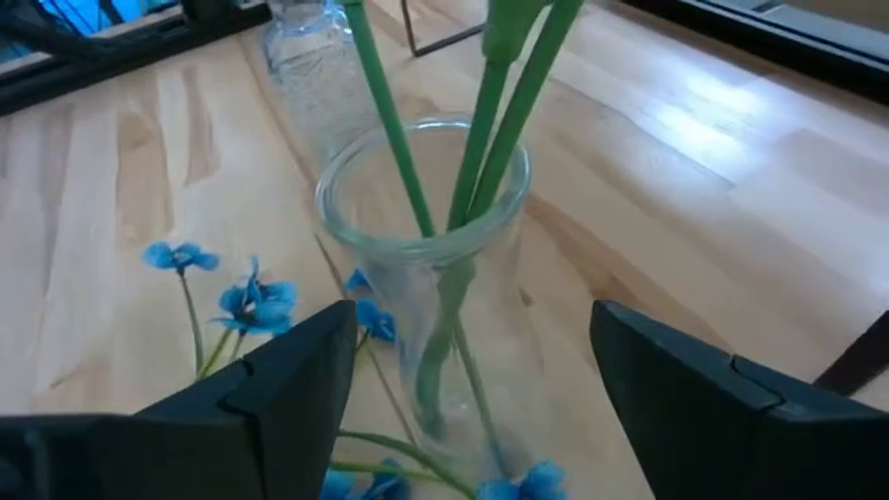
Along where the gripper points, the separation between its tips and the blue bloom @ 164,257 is 12.8 centimetres.
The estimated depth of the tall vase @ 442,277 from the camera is 9.4 centimetres.
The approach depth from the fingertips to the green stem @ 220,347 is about 11.3 centimetres.
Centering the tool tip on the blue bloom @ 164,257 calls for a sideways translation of 16.0 centimetres to the left.
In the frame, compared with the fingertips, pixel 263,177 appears higher.
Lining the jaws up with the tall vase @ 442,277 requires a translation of 1.0 centimetres to the left and 1.7 centimetres up.
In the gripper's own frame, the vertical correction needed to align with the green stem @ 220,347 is 8.2 centimetres down.
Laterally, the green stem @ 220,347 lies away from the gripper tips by 13.2 centimetres to the left.
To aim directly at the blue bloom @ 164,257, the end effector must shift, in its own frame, down.
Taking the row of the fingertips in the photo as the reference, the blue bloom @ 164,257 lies above it.
